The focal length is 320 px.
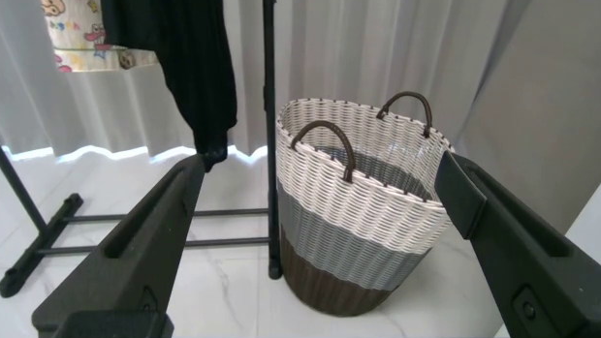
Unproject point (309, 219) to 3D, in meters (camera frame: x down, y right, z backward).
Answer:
(0.111, 0.021, -0.695)

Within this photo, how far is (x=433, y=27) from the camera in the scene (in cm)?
133.0

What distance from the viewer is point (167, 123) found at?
4.811 feet

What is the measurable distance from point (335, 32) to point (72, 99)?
119.2 centimetres

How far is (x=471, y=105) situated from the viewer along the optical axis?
153.9cm

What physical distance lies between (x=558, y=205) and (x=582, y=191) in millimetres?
91

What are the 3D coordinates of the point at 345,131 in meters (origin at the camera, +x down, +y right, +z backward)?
(-0.110, 0.132, -0.917)

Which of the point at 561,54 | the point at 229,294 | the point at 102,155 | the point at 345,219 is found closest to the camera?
the point at 345,219

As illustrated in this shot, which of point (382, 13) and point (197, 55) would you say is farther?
point (382, 13)

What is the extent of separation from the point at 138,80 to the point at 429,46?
4.168 ft

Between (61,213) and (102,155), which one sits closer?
(61,213)

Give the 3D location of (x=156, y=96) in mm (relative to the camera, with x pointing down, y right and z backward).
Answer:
(-326, -643, -1400)

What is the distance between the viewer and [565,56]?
1.083m

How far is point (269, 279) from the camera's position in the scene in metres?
0.918

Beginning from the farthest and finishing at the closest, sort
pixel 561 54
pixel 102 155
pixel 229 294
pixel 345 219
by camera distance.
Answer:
pixel 102 155
pixel 561 54
pixel 229 294
pixel 345 219

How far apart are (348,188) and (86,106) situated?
1358mm

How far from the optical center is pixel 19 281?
0.841 meters

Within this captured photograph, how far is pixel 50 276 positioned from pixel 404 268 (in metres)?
0.957

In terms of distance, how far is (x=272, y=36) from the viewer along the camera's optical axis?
73.8cm

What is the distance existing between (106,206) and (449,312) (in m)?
1.176

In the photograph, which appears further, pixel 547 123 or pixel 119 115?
pixel 119 115

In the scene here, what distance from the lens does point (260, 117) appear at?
137.8 cm

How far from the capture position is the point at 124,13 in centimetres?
53.7
